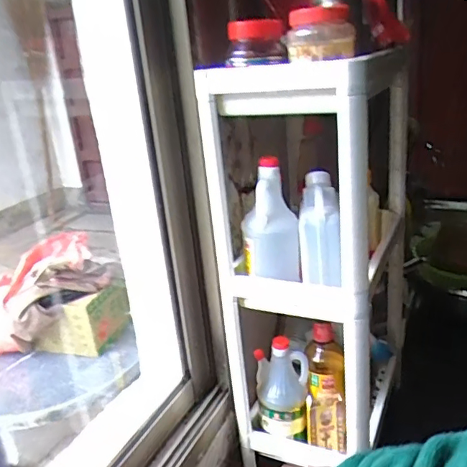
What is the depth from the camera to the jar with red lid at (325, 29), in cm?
59.3
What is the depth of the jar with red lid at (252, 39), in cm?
64.9
